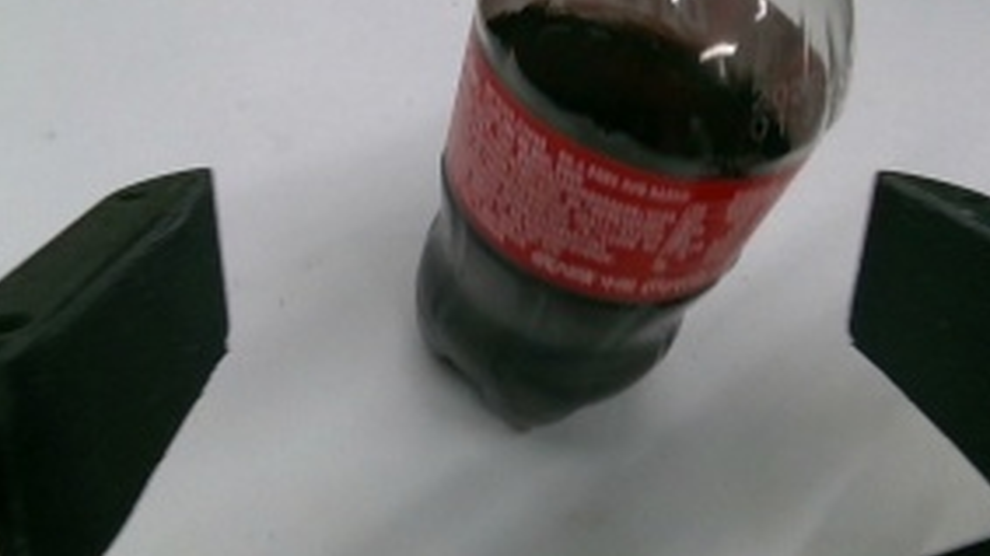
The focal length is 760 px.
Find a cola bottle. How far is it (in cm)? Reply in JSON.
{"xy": [631, 159], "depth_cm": 11.8}
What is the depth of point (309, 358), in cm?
17.9
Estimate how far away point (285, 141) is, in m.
0.220
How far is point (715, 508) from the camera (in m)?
0.175
